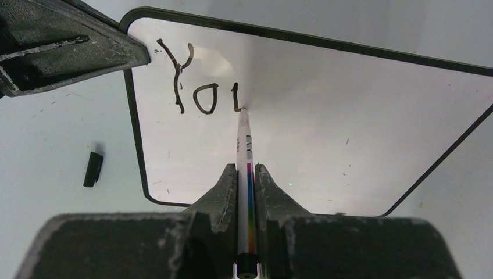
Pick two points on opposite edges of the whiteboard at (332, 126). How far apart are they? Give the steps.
True size ≈ 28.6 cm
Edge pixels: (130, 105), (457, 139)
Size in the image = √((457 − 130)² + (139 − 105)²) = 329 px
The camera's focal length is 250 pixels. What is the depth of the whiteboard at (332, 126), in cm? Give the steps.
Distance = focal length × true size ÷ size in the image = 250 × 28.6 ÷ 329 = 21.7 cm
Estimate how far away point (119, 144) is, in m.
0.31
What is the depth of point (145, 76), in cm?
17.9
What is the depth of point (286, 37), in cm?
16.3
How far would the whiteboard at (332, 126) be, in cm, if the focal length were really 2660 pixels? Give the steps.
Distance = focal length × true size ÷ size in the image = 2660 × 28.6 ÷ 329 = 231.2 cm
